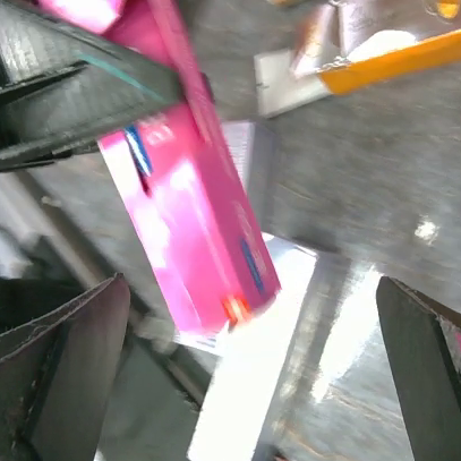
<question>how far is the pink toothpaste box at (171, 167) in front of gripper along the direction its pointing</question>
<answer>0.042 metres ahead.</answer>
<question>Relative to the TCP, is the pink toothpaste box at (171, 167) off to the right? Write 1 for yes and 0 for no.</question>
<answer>0</answer>
